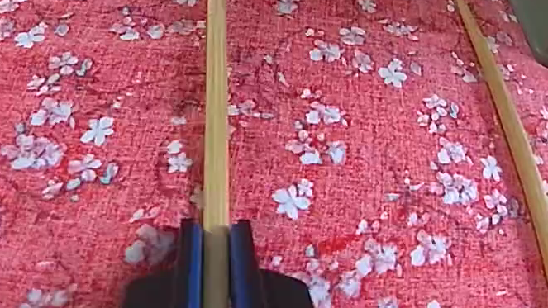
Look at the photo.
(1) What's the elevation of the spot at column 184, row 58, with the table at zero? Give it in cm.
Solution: 0.0
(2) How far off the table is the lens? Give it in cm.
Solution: 12.2
